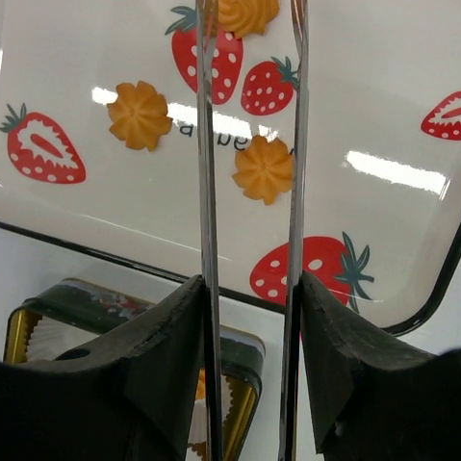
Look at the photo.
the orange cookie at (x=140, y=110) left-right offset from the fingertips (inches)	3.1 left
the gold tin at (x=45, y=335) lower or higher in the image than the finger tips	lower
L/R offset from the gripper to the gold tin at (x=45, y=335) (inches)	6.2 left
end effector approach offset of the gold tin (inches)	1.6
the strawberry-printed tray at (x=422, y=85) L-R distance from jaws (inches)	4.1 right
